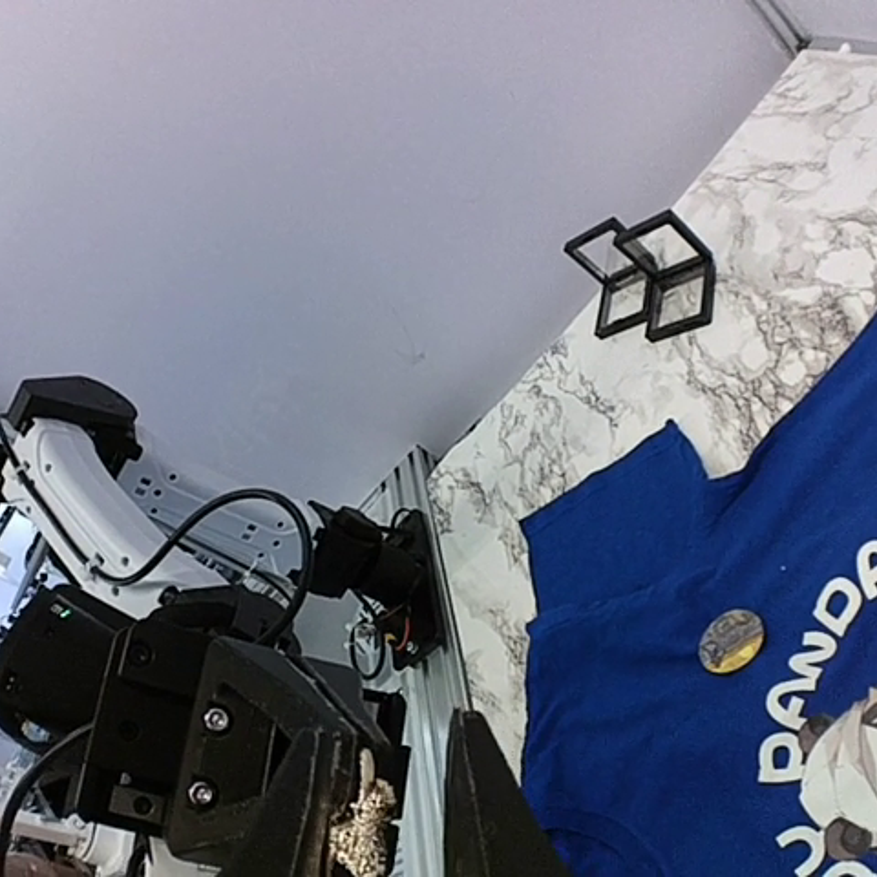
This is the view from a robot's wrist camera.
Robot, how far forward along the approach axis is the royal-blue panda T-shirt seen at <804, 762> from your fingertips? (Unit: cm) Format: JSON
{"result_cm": 7.9}

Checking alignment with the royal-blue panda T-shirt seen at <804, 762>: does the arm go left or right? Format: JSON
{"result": "right"}

